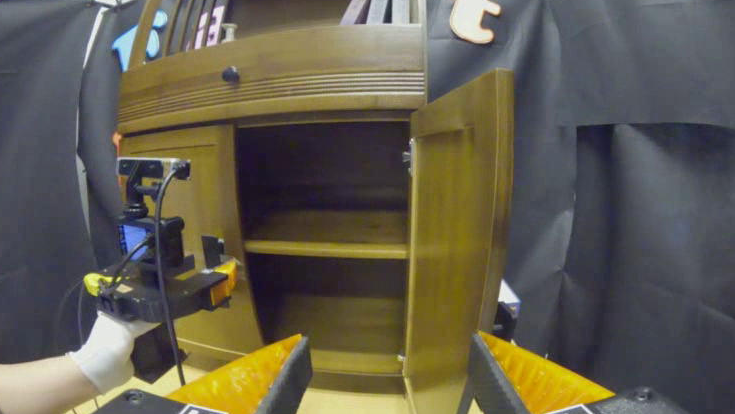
I need the actual distance from pixel [517, 164] to pixel [262, 411], not the on-screen one. Answer in centimetres. Answer: Roughly 109.1 cm.
Estimate how far pixel [236, 395] lies from pixel [478, 381] in the physical scene. Answer in centimetres. Answer: Looks like 10.2 cm.
distance camera pixel [374, 57]
Answer in centimetres. Answer: It's roughly 40.6 cm from the lens.
is pixel [517, 164] closer than 200 cm to the camera Answer: yes
Tell me the distance from the camera to pixel [251, 359]. Answer in centimetres. Answer: Roughly 11.5 cm from the viewpoint.
Range to pixel [262, 411]? Answer in centimetres. Answer: Close to 8.0 cm.
Pixel [469, 77]: less than 50 cm from camera? Answer: no
